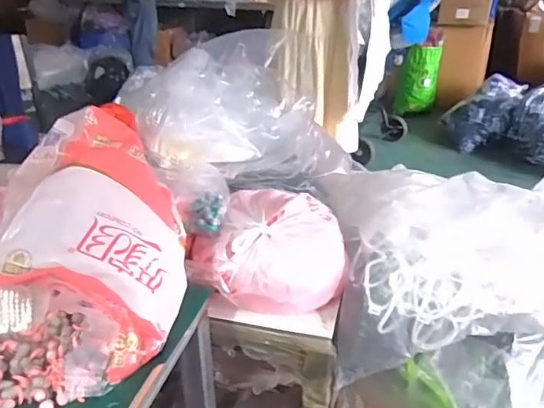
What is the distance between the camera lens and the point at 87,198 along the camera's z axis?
0.580m

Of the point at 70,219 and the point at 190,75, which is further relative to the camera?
the point at 190,75

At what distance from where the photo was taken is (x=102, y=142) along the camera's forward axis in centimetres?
65.8

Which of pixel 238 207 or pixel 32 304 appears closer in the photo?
pixel 32 304

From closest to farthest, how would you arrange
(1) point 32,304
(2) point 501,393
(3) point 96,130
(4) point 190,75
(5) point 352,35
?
(1) point 32,304
(3) point 96,130
(2) point 501,393
(4) point 190,75
(5) point 352,35

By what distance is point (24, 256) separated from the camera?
545 mm

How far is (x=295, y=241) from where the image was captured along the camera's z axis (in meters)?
0.744

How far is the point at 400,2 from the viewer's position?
255.9 cm

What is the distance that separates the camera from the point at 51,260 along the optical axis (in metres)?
0.549

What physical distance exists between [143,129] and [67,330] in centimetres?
44.2

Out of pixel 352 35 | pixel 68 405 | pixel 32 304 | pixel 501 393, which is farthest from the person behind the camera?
pixel 352 35

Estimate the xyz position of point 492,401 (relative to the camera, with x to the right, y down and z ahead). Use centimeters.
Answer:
(33.9, 30.4, 75.0)

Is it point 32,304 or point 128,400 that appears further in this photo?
point 32,304

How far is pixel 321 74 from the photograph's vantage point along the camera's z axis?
2046mm

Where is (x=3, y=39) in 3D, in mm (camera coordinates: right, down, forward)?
(-970, -595, 1791)

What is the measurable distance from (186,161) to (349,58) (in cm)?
135.2

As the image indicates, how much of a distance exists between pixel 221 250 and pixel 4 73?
4.835 ft

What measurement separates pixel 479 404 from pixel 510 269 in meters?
0.217

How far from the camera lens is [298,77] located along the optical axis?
2072 millimetres

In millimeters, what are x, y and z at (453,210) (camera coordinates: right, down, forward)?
(299, 10, 810)

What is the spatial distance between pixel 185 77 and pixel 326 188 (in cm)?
36.4

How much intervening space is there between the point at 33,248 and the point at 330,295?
425 millimetres

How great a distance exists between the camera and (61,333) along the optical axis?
23.42 inches
